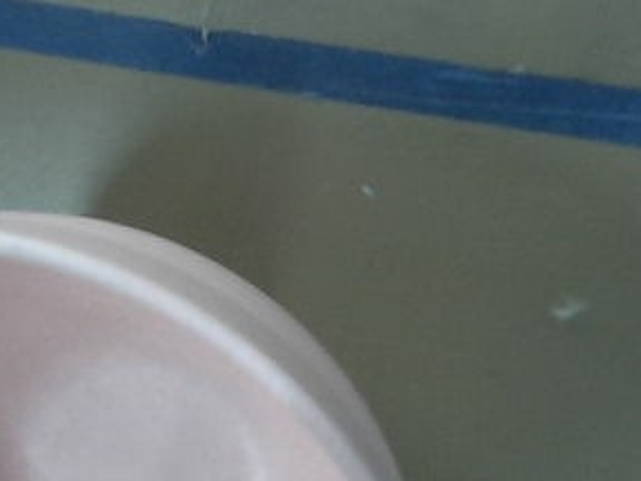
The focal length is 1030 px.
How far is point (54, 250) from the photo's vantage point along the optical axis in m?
0.14

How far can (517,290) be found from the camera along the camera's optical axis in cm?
18.6

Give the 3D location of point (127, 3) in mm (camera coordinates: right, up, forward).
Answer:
(-36, 44, 190)

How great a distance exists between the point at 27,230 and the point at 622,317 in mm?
102

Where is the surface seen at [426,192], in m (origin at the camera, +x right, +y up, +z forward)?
(0.019, 0.009, 0.186)

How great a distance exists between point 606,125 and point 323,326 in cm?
6.4

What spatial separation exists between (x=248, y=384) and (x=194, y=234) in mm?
30

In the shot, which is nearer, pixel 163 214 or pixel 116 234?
pixel 116 234

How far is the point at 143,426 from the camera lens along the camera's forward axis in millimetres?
198

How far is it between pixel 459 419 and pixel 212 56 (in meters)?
0.08

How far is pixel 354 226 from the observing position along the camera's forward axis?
19.1 centimetres

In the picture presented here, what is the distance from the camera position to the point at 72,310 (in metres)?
0.18

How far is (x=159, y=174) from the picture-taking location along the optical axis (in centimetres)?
19.7

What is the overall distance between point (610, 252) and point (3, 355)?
0.11 metres

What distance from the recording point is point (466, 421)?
195 mm

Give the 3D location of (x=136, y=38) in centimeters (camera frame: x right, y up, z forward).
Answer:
(-3.4, 3.7, 19.2)

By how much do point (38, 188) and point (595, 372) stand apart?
0.367 feet

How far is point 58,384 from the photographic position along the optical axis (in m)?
0.20

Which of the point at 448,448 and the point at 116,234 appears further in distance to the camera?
the point at 448,448

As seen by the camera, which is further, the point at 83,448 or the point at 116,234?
the point at 83,448

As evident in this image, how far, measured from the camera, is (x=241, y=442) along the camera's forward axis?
0.20 meters
